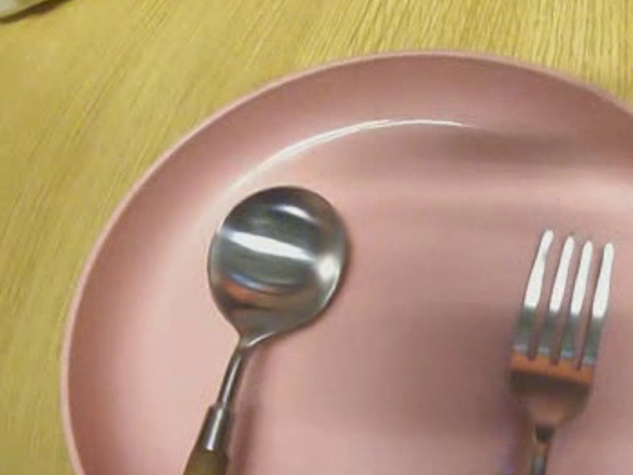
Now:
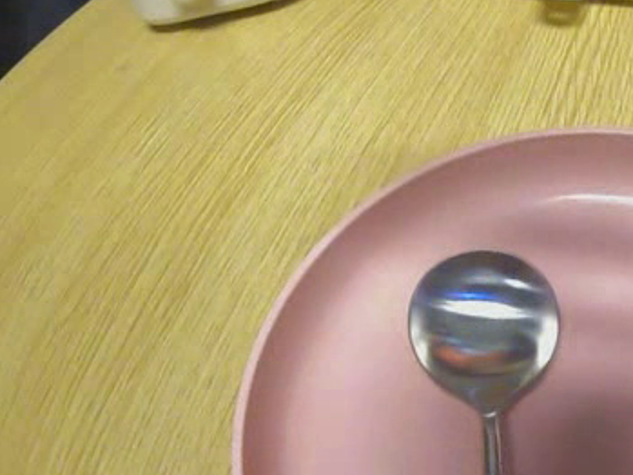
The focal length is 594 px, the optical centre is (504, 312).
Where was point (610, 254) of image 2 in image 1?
[405, 178]
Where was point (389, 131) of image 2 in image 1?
[200, 85]
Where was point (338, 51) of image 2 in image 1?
[159, 13]
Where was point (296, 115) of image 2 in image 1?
[119, 82]
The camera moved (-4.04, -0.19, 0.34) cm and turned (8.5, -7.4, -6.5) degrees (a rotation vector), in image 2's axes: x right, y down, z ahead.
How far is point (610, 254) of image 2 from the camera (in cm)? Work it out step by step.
Same point in image 1: (405, 178)
Lens distortion: too large to triangulate
Depth by eye ≈ 19.9 cm
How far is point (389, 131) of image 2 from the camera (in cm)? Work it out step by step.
Same point in image 1: (200, 85)
Lens distortion: too large to triangulate
Depth by eye ≈ 24.1 cm
